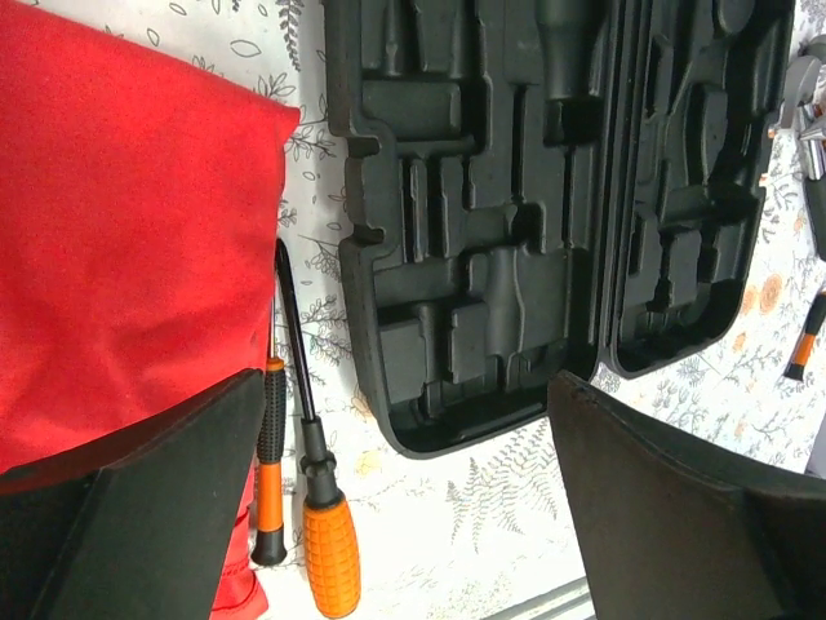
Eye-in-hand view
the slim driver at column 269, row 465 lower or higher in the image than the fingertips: Lower.
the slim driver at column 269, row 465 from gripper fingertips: 10.0 cm.
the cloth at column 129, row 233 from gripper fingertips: 9.4 cm.
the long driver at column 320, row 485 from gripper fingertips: 10.6 cm.
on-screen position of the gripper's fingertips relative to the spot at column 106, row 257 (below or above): Below.
